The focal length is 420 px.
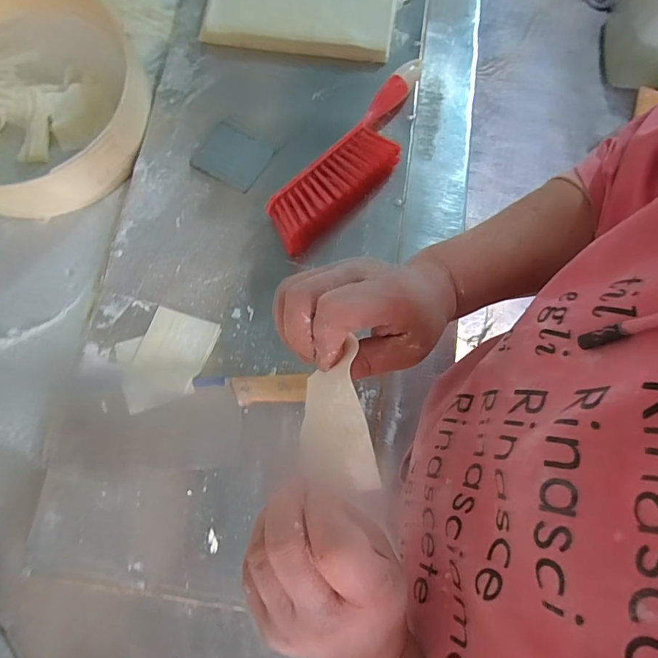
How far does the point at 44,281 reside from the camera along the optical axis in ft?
1.783

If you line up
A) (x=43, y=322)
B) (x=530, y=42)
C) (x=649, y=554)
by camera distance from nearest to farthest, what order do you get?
(x=649, y=554) → (x=43, y=322) → (x=530, y=42)

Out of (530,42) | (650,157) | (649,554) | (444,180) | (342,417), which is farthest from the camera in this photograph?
(530,42)

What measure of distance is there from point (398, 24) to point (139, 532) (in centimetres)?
75.4

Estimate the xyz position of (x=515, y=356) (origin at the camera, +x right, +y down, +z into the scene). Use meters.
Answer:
(0.107, 0.016, 0.237)

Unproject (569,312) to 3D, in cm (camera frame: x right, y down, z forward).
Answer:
(12.4, -0.9, 21.5)

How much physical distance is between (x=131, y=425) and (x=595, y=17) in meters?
2.545

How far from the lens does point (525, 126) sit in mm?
1682

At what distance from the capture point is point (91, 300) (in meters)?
0.527

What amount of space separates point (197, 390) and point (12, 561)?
0.836 feet

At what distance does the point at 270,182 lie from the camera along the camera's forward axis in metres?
0.560

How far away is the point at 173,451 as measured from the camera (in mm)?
459

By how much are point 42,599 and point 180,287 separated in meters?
0.356

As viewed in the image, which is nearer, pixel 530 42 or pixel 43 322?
pixel 43 322

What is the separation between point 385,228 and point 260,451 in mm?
312

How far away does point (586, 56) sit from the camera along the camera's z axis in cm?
185.4

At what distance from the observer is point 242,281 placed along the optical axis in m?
0.513

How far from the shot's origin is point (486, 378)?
0.858 feet

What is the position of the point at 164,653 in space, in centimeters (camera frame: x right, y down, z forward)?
(-16.8, 33.2, 42.6)

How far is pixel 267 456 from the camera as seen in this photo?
464 mm

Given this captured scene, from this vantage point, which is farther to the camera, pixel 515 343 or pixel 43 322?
pixel 43 322

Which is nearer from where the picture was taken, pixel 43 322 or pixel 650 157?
pixel 650 157

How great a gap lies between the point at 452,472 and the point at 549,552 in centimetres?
9.3
